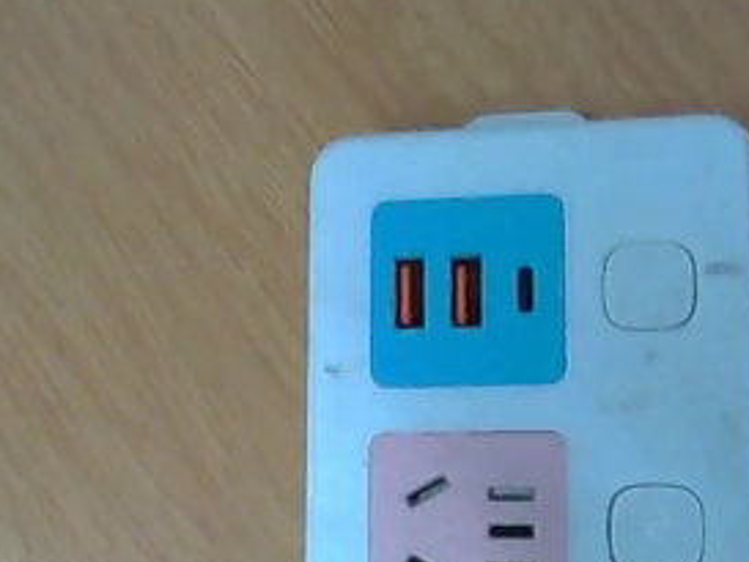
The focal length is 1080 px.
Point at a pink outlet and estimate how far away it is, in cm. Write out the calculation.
Pixel: (467, 503)
Edge pixels: (371, 531), (566, 531)
Apparent size = 566 - 371 = 195 px
Physical size ≈ 3.3 cm
Distance from the camera = focal length · physical size / apparent size = 1080 · 3.3 / 195 = 18.3 cm
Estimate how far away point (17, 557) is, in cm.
23.1
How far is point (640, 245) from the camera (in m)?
0.185
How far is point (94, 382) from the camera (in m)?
0.232
